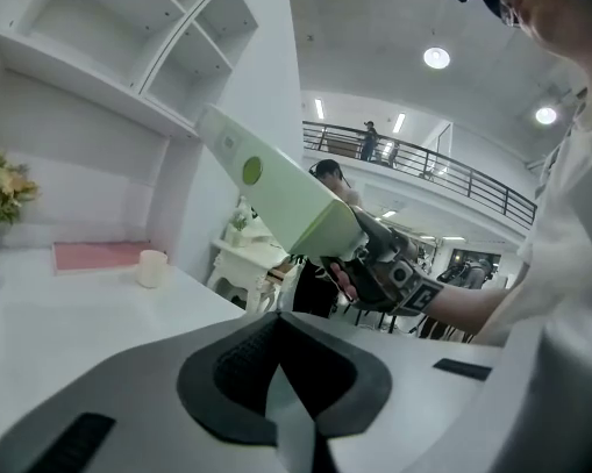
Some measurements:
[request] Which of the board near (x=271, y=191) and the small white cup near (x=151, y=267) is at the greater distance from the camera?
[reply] small white cup
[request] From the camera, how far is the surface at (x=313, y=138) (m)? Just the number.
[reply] 4.12
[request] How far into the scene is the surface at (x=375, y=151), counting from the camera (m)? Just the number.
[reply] 3.89
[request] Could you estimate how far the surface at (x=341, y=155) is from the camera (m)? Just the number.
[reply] 3.90
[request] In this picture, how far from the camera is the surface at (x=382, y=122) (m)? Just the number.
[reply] 4.02
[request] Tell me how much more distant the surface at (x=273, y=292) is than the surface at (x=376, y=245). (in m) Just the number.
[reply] 1.17
